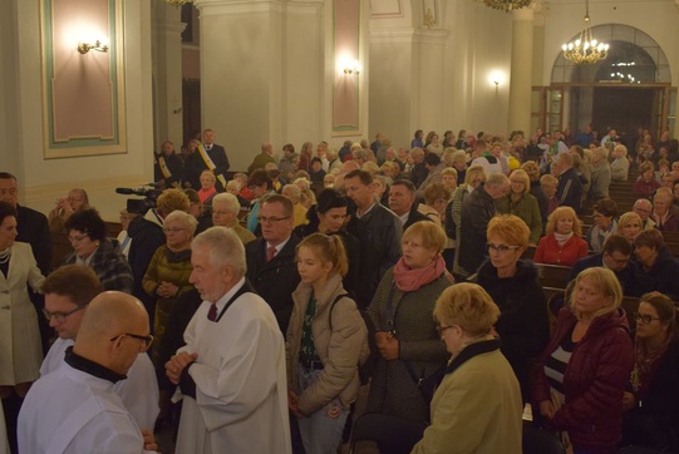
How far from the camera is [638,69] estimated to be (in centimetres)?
2291

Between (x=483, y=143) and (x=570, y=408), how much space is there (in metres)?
11.2

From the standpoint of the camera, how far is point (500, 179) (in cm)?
707

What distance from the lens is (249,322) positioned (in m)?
3.28

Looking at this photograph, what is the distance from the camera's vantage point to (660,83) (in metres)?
22.4

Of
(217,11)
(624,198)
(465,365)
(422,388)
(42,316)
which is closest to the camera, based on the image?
(465,365)

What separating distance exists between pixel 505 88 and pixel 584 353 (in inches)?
814

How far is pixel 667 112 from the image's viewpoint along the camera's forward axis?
2222cm

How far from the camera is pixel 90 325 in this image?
2.47 meters

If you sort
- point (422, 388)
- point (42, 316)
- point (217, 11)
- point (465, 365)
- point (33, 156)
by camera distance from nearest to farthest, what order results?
point (465, 365) → point (422, 388) → point (42, 316) → point (33, 156) → point (217, 11)

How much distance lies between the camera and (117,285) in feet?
15.0

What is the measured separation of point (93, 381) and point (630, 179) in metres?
16.8

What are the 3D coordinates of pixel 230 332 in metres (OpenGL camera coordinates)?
(-0.45, -0.44, -3.32)

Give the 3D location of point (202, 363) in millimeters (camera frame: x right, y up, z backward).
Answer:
(-584, -581, -3423)

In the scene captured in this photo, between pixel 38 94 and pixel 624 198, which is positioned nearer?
pixel 38 94

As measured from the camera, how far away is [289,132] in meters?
14.8

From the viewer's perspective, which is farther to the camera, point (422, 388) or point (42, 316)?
point (42, 316)

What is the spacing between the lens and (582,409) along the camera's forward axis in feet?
12.1

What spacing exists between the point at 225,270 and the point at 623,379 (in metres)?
1.89

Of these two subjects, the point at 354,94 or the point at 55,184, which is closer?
the point at 55,184

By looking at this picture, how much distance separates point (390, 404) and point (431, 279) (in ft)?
2.21

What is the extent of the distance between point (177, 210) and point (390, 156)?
348 inches

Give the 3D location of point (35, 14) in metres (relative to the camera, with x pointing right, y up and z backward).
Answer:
(-3.39, 2.38, -8.92)
